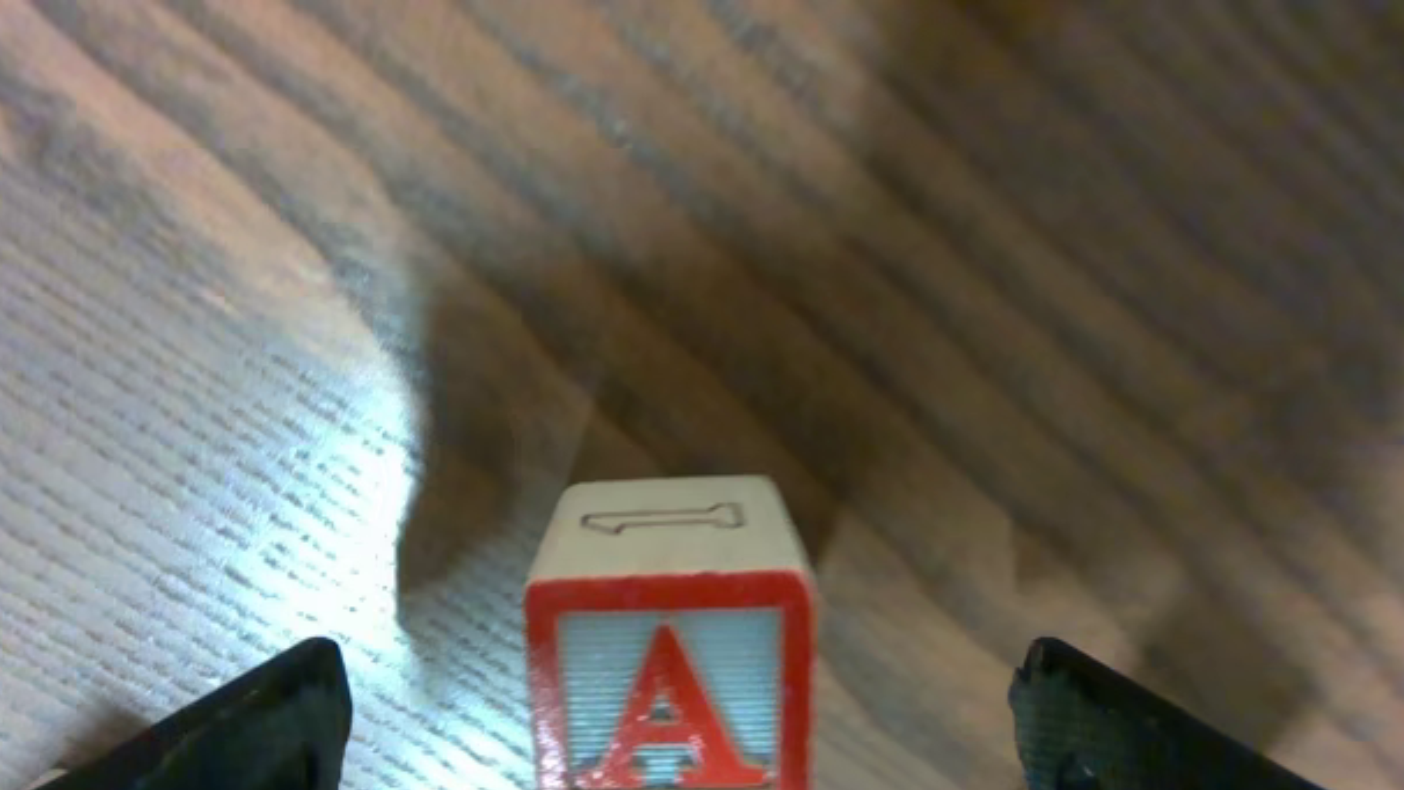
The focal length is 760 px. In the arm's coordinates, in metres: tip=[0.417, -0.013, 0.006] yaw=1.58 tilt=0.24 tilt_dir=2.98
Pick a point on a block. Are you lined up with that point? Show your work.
Block: at (673, 578)
Going straight down, the gripper lands at: (667, 683)
Error right in the picture ≈ 0.000 m
Error up in the picture ≈ 0.022 m
Picture right, in the arm's axes = (cos(yaw), sin(yaw)) = (cos(1.58), sin(1.58)) = (-0.009, 1.000)
Picture up, in the arm's axes = (-sin(yaw), cos(yaw)) = (-1.000, -0.009)
Move = error right × picture right + error up × picture up = 0.000 × (-0.009, 1.000) + 0.022 × (-1.000, -0.009) = (-0.022, 0.000) m
New position = tip + move = (0.417, -0.013) + (-0.022, 0.000) = (0.395, -0.013) m
Distance to move = √((-0.022)² + 0.000²) = 0.022 m
Lined up (within 0.02 m)? 0.022 ≥ 0.02, so no
